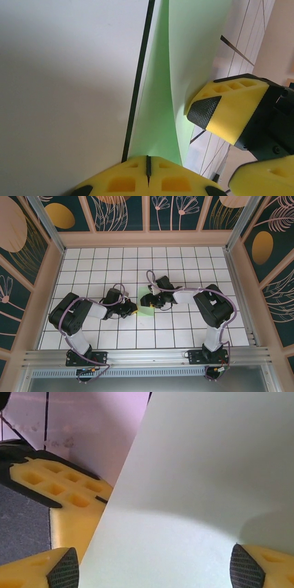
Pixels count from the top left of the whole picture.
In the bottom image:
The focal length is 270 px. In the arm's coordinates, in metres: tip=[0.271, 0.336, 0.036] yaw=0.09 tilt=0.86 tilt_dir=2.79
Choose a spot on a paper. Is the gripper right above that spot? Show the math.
Paper: at (259, 429)
Where the gripper would land: (198, 538)
Gap right in the image ≈ 0.025 m
Gap up in the image ≈ 0.043 m
Image right, in the arm's axes = (cos(yaw), sin(yaw)) = (cos(0.09), sin(0.09)) = (0.996, 0.090)
Image up, in the arm's axes = (-sin(yaw), cos(yaw)) = (-0.090, 0.996)
Move = gap right × image right + gap up × image up = 0.025 × (0.996, 0.090) + 0.043 × (-0.090, 0.996) = (0.021, 0.045) m
New position = tip + move = (0.271, 0.336) + (0.021, 0.045) = (0.292, 0.381) m
Distance to move = √(0.021² + 0.045²) = 0.050 m
Lined up (within 0.02 m)? 0.050 ≥ 0.02, so no
